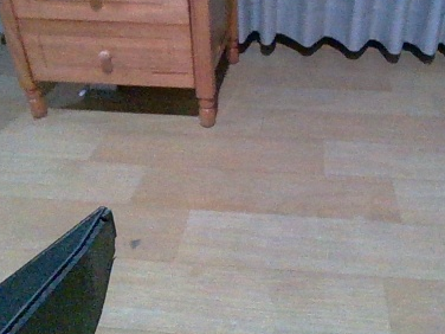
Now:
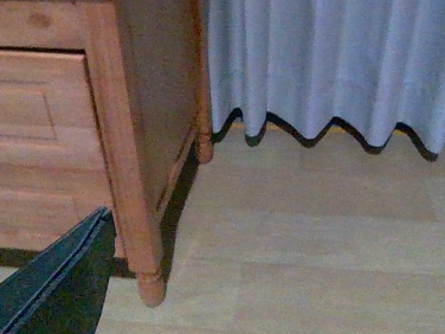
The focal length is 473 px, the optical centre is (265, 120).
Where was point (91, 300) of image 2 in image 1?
on the gripper
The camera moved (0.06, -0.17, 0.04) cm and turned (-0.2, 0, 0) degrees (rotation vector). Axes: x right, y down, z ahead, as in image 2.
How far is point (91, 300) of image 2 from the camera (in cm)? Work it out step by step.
Same point in image 1: it moves with the camera, so can't triangulate
Depth ≈ 8.8 cm
